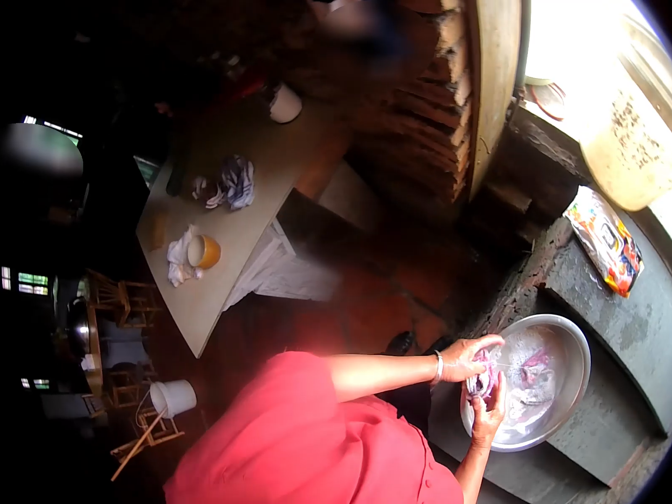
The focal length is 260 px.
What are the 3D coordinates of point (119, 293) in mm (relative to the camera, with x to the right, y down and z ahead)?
(-1646, 320, 1449)

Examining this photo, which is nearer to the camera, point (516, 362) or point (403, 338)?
point (516, 362)

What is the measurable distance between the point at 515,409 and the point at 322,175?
0.817 m

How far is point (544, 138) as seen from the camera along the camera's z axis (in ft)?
1.434

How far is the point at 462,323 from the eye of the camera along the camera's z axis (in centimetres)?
104.0

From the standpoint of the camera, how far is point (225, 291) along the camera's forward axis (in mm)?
612

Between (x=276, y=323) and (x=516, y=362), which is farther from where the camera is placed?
(x=276, y=323)

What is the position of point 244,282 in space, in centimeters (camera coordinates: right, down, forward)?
(-26.5, 9.0, 72.0)

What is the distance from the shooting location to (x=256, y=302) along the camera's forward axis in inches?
56.91

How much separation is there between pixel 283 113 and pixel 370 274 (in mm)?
789

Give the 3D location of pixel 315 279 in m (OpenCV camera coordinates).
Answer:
(-0.086, 0.117, 1.111)

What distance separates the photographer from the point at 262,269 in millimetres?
740

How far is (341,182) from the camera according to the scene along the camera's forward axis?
784 millimetres

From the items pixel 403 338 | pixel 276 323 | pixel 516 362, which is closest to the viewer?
pixel 516 362

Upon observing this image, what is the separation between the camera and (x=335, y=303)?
123.8 cm

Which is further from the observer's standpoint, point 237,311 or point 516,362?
point 237,311

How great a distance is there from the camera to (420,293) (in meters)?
1.087

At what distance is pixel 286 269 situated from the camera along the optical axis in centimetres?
86.7

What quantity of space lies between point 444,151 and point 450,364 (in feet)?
1.246

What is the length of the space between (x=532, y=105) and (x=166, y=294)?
3.916 ft

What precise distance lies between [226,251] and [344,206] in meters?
0.418

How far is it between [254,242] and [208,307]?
22.9 centimetres

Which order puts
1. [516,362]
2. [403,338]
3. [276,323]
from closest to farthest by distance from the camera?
[516,362] → [403,338] → [276,323]
